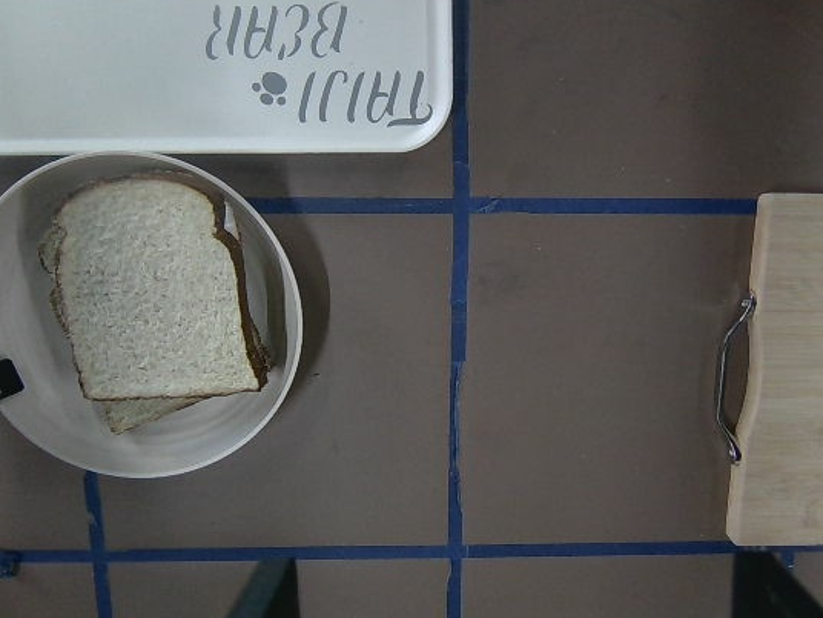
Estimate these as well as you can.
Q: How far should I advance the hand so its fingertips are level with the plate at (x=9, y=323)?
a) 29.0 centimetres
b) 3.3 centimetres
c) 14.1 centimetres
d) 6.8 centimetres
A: a) 29.0 centimetres
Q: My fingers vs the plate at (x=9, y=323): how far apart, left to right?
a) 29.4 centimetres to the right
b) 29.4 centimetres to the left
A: b) 29.4 centimetres to the left
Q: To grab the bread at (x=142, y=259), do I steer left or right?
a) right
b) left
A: b) left
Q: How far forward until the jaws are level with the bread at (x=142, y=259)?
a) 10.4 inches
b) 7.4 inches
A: a) 10.4 inches
